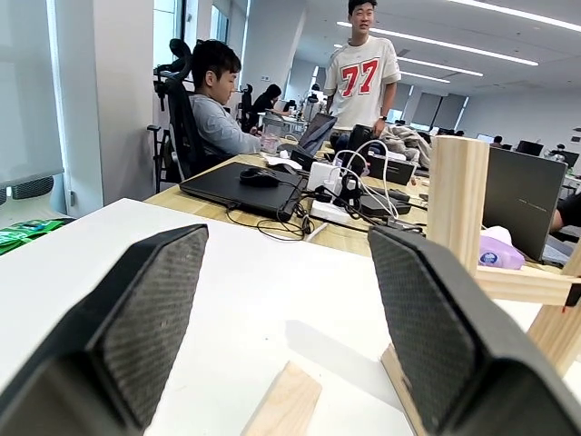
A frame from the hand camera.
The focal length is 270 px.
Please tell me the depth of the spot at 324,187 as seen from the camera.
73.5 cm or so.
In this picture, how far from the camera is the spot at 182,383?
Looks like 23.8 cm.
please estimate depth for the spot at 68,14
Approximately 109.1 cm.
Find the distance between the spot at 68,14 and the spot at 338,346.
About 158.6 cm apart.
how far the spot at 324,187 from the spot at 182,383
58.2 cm
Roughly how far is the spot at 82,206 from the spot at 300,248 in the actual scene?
Approximately 141.2 cm.
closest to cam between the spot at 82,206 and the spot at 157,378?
The spot at 157,378.
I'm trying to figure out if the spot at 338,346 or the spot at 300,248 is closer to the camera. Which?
Going with the spot at 338,346.
